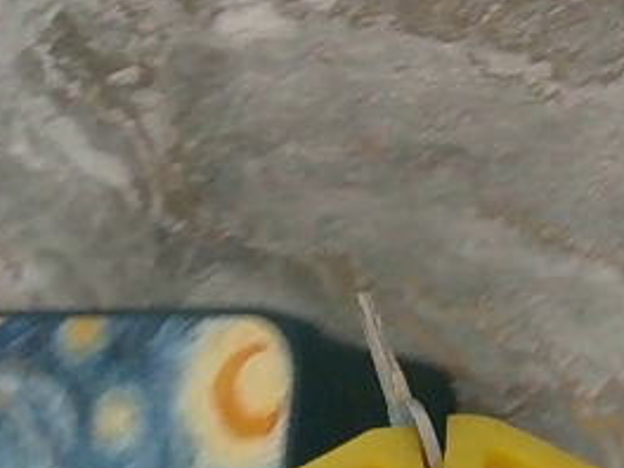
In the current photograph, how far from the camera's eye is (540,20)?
268 millimetres

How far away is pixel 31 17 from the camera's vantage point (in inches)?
16.48

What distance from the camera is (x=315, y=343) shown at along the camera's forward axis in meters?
0.202

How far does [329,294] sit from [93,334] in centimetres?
8.1

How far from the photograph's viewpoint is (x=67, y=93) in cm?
39.0

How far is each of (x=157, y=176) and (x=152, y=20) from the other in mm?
69

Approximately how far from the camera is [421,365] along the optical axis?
0.263m

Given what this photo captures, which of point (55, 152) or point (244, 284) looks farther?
point (55, 152)

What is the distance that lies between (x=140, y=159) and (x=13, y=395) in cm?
12.9

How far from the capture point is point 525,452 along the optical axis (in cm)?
8.5

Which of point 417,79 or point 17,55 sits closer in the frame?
point 417,79

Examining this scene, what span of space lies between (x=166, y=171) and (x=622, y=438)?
0.189m

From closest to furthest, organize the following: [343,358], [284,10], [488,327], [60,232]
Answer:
[343,358] → [488,327] → [284,10] → [60,232]

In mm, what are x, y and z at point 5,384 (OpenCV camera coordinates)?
(-76, 37, 247)

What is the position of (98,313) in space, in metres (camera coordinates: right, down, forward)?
(-0.051, 0.018, 0.235)

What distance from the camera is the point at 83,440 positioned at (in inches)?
8.90

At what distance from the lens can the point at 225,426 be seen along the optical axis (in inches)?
8.01

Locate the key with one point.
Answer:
(398,381)
